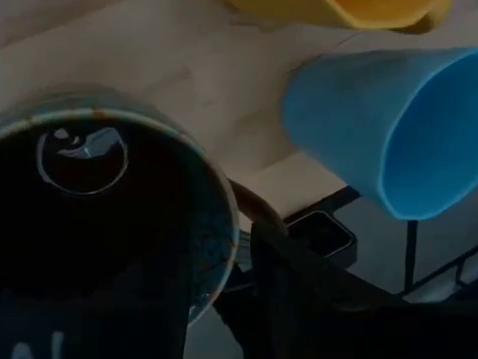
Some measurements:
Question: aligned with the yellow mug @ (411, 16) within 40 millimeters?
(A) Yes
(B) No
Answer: B

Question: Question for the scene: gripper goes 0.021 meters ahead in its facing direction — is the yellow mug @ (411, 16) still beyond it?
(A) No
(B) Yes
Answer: B

